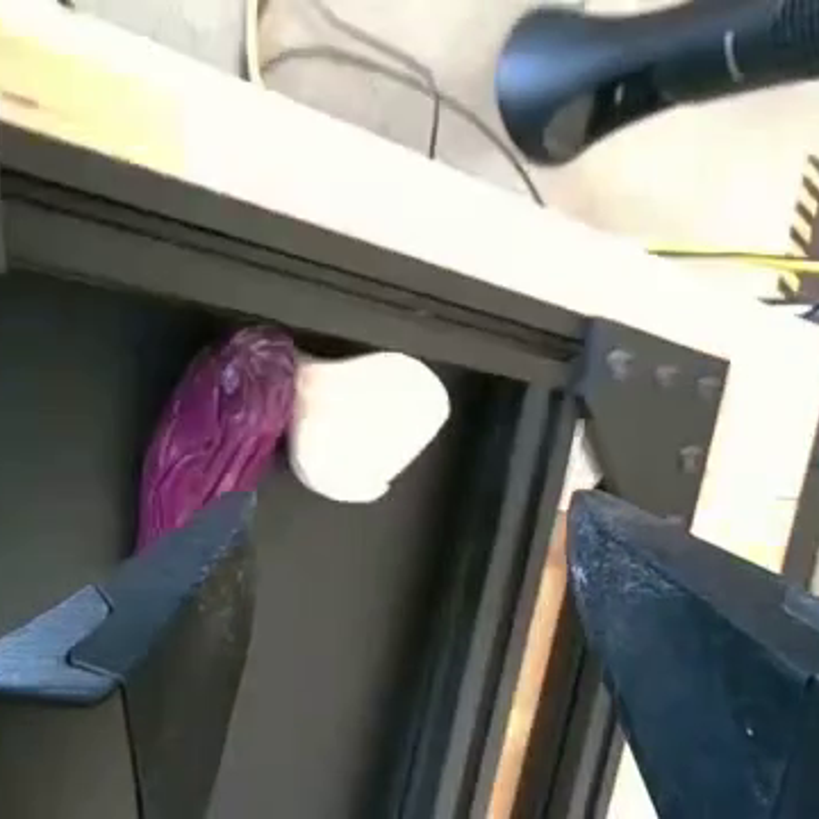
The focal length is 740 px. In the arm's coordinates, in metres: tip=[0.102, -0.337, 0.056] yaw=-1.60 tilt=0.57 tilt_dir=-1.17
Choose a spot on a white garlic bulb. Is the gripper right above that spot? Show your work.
White garlic bulb: at (367, 422)
Going straight down, the gripper lands at: (280, 469)
Error right in the picture ≈ 0.018 m
Error up in the picture ≈ 0.010 m
Picture right, in the arm's axes = (cos(yaw), sin(yaw)) = (cos(-1.60), sin(-1.60)) = (-0.029, -1.000)
Picture up, in the arm's axes = (-sin(yaw), cos(yaw)) = (1.000, -0.029)
Move = error right · picture right + error up · picture up = 0.018 · (-0.029, -1.000) + 0.010 · (1.000, -0.029) = (0.009, -0.018) m
Goal = tip + move = (0.102, -0.337) + (0.009, -0.018) = (0.111, -0.355) m
Distance to move = √(0.009² + (-0.018)²) = 0.02012 m
Lined up (within 0.02 m)? 0.02012 ≥ 0.02, so no
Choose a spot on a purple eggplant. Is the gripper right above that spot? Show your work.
Purple eggplant: at (208, 433)
Going straight down, the gripper lands at: (280, 469)
Error right in the picture ≈ -0.014 m
Error up in the picture ≈ 0.008 m
Picture right, in the arm's axes = (cos(yaw), sin(yaw)) = (cos(-1.60), sin(-1.60)) = (-0.029, -1.000)
Picture up, in the arm's axes = (-sin(yaw), cos(yaw)) = (1.000, -0.029)
Move = error right · picture right + error up · picture up = -0.014 · (-0.029, -1.000) + 0.008 · (1.000, -0.029) = (0.008, 0.014) m
Goal = tip + move = (0.102, -0.337) + (0.008, 0.014) = (0.110, -0.323) m
Distance to move = √(0.008² + 0.014²) = 0.016 m
Lined up (within 0.02 m)? 0.016 < 0.02, so yes
